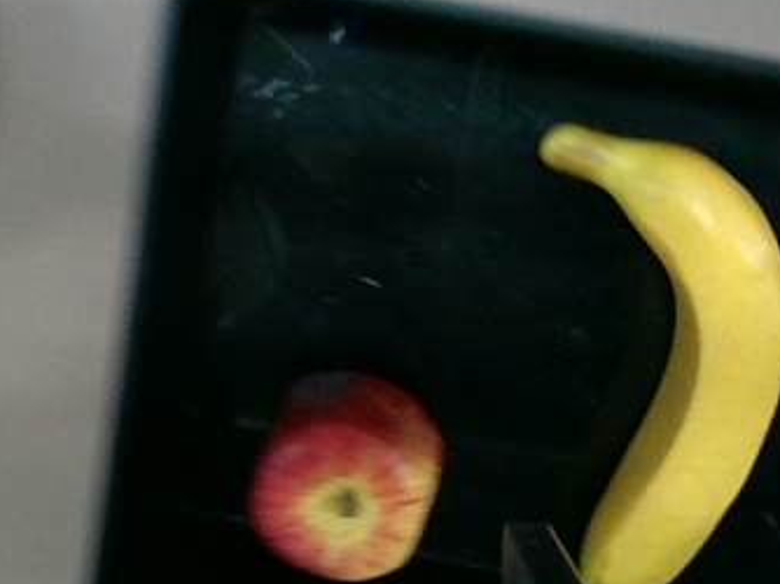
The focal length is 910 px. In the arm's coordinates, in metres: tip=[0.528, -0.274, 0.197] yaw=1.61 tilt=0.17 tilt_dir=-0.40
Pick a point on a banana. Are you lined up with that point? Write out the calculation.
Banana: pixel (694, 449)
Where the gripper would land: (309, 236)
Gap right in the image ≈ 0.144 m
Gap up in the image ≈ -0.073 m
Image right, in the arm's axes = (cos(yaw), sin(yaw)) = (cos(1.61), sin(1.61)) = (-0.039, 0.999)
Image up, in the arm's axes = (-sin(yaw), cos(yaw)) = (-0.999, -0.039)
Move = gap right · image right + gap up · image up = 0.144 · (-0.039, 0.999) + (-0.073) · (-0.999, -0.039) = (0.067, 0.147) m
Target = tip + move = (0.528, -0.274) + (0.067, 0.147) = (0.595, -0.127) m
Length of the move = √(0.067² + 0.147²) = 0.162 m
Lined up (within 0.02 m)? 0.162 ≥ 0.02, so no
